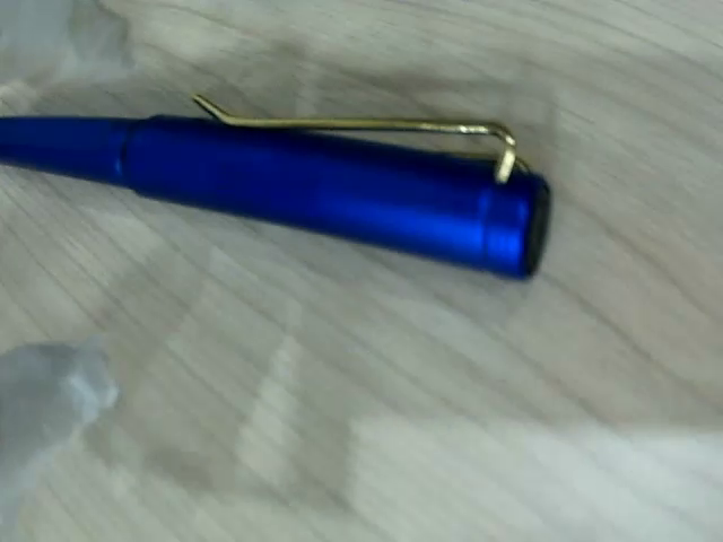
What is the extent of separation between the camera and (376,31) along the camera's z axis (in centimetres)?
6.8

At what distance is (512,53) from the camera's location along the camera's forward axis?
0.202 feet

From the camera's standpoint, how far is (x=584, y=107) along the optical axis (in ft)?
0.192

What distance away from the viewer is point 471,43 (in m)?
0.063

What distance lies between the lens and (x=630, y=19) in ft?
0.185

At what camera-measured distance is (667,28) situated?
0.179ft

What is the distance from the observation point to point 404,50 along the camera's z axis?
0.067 meters

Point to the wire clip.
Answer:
(362, 124)
